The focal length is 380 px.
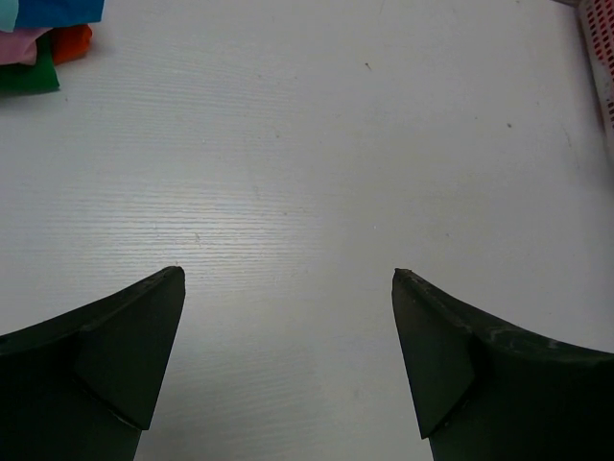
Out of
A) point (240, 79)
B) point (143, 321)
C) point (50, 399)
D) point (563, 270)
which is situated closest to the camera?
point (50, 399)

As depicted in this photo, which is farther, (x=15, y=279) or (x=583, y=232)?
(x=583, y=232)

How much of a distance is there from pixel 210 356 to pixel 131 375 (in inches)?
7.62

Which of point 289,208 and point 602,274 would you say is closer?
point 289,208

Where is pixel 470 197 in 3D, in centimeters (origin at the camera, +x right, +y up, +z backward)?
(19.2, 4.1, -42.1)

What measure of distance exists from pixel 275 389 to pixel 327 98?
275 mm

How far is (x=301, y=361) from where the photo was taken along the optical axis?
1.033 feet

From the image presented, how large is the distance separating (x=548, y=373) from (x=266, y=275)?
0.891 ft

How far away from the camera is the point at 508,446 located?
2.76 inches

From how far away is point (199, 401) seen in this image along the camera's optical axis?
0.281 metres

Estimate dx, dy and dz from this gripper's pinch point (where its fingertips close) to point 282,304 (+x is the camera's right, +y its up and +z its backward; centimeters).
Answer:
(-0.9, -4.3, -16.9)

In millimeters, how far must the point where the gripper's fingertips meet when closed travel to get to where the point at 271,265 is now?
173

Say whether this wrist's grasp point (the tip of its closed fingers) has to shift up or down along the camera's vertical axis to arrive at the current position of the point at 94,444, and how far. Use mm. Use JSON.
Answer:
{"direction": "down", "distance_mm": 33}

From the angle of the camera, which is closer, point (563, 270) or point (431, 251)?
point (431, 251)

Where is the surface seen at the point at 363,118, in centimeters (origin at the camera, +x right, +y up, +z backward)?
(6.5, 11.9, -38.7)

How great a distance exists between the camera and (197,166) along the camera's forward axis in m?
0.315

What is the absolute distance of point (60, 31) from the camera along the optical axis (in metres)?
0.279

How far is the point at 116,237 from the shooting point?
0.282 meters

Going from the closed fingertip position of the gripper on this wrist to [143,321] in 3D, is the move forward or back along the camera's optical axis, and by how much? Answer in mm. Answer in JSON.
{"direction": "back", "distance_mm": 37}

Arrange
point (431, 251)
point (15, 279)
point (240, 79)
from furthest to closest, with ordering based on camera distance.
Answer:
point (431, 251)
point (240, 79)
point (15, 279)

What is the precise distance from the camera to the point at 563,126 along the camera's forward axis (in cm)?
51.0

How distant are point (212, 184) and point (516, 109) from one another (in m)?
0.407

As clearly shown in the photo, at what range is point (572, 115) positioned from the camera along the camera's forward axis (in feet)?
1.713

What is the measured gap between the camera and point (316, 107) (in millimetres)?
369

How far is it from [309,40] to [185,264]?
0.842ft

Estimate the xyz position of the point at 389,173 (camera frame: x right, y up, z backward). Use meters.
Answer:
(0.091, 0.062, -0.385)
